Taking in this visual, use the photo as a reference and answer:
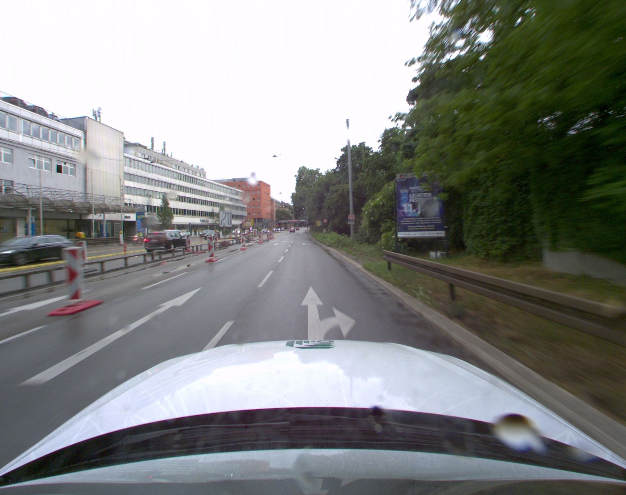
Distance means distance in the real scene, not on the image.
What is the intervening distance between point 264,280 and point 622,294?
741cm

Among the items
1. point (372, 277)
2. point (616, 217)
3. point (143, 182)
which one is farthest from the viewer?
point (143, 182)

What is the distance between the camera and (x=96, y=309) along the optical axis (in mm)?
5900

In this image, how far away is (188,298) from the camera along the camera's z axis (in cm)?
660

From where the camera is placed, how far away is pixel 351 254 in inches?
647

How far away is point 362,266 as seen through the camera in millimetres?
11241

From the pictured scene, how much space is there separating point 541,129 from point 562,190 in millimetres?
2144

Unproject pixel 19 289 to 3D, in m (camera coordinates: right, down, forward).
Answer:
(-8.46, 1.18, 8.35)

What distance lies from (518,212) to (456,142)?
14.7 ft

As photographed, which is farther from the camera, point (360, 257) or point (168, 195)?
point (168, 195)

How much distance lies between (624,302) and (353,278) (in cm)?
585

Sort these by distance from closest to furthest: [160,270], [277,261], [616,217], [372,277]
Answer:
1. [616,217]
2. [372,277]
3. [160,270]
4. [277,261]

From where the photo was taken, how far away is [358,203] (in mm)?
33035

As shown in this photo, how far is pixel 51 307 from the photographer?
571cm

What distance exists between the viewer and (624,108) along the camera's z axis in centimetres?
358

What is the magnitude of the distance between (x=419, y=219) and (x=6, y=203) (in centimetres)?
3660

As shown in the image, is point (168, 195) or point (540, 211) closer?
point (540, 211)

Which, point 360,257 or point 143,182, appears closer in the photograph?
point 360,257

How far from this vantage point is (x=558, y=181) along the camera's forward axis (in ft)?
21.0

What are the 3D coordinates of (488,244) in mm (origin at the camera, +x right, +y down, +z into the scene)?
(6001, -141, 10255)

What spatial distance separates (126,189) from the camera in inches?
2345

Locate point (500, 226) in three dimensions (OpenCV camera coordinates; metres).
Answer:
(6.11, -0.71, 9.75)

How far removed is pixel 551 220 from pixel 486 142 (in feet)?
8.28
